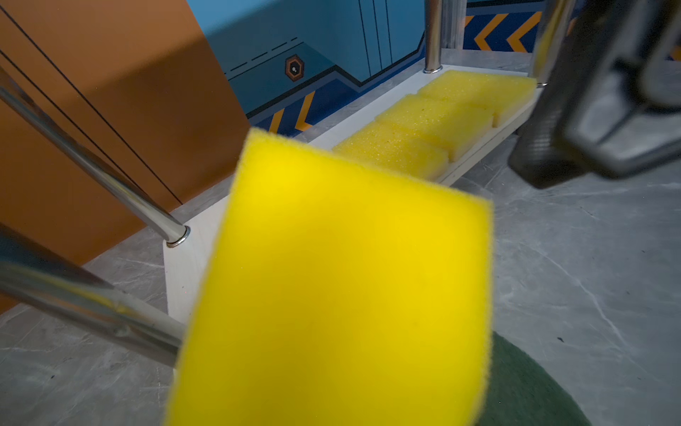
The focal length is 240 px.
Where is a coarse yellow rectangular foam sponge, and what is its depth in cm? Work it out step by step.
Pixel: (384, 145)
Edges: (351, 136), (447, 163)
Apparent size = √((447 - 351)² + (163 - 136)²) = 100 px
Actual size ≈ 11.7 cm
Depth = focal length × actual size / apparent size = 240 × 11.7 / 100 = 28.1 cm
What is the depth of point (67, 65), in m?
0.339
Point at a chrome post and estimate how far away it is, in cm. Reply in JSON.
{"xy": [152, 334], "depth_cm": 14.5}
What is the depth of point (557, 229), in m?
0.239
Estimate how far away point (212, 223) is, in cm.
29.8
